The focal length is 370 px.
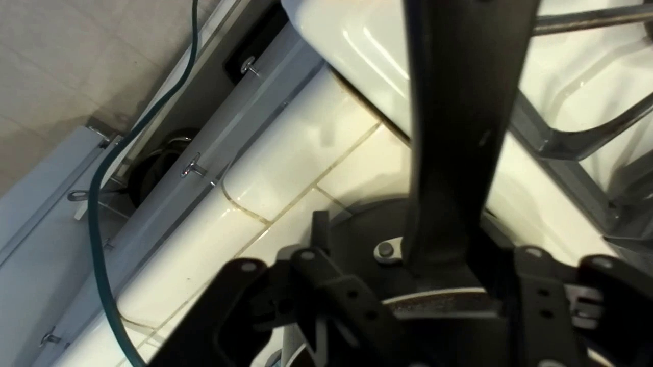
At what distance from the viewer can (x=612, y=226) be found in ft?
0.903

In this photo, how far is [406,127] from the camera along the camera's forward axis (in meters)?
0.221

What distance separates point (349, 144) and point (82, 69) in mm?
1189

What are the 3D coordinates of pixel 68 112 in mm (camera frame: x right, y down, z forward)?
(-818, -231, 1174)

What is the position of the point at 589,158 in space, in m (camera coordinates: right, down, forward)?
(0.192, -0.020, 0.276)

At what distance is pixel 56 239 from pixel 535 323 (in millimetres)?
996

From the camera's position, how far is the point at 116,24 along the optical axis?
103.8 centimetres

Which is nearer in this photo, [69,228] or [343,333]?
[343,333]

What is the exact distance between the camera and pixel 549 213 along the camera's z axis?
269 mm

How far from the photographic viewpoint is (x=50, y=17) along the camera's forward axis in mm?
1020

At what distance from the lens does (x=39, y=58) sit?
3.534 feet

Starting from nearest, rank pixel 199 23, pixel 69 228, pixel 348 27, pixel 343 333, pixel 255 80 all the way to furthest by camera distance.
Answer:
pixel 343 333
pixel 348 27
pixel 255 80
pixel 199 23
pixel 69 228

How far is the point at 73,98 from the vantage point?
45.18 inches

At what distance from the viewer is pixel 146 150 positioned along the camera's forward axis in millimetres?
1008

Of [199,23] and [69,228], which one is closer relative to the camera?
[199,23]

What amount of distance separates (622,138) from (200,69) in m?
0.857

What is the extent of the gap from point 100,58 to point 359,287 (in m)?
1.259

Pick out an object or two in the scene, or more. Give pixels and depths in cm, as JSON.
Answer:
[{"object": "drawer", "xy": [163, 152], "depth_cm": 88.6}]
